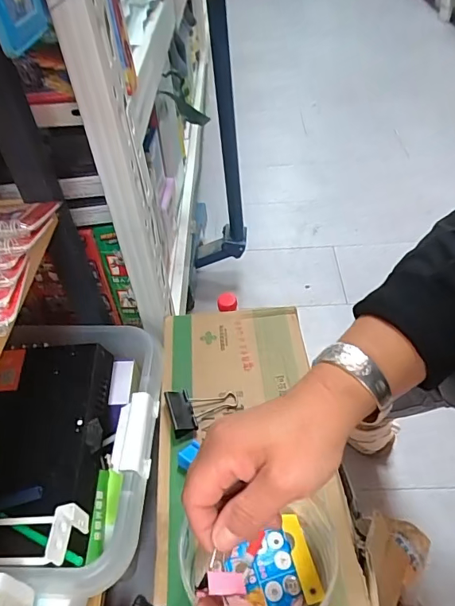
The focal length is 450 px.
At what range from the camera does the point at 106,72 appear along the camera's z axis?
0.40m

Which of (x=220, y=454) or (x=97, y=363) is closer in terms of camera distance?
(x=220, y=454)

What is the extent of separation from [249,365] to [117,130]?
1.012 ft

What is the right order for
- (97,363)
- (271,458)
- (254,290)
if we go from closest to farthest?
(271,458), (97,363), (254,290)

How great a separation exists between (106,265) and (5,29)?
0.40 meters

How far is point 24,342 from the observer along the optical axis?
569 millimetres

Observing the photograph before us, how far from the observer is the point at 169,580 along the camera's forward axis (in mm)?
406

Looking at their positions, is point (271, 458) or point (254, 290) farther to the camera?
point (254, 290)

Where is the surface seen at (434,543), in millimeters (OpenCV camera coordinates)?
(320, 371, 688)

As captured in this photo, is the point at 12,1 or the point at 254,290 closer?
the point at 12,1

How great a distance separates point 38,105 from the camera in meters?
0.49

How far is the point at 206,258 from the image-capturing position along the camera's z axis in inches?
41.57

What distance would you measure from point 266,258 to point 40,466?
0.80 meters

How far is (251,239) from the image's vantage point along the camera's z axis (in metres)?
1.22

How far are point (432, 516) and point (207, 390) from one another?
0.46 m

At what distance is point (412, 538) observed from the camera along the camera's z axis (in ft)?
1.78

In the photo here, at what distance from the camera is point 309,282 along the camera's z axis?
3.524 feet

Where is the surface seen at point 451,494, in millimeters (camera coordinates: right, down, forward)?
(363, 310, 722)

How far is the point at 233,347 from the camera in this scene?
586 millimetres

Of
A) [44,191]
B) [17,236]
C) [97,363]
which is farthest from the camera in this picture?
[97,363]

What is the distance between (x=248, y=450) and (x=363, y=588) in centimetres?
24.2

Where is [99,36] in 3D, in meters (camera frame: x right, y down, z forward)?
(-0.109, -0.227, 0.381)

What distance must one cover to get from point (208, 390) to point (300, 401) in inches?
10.72
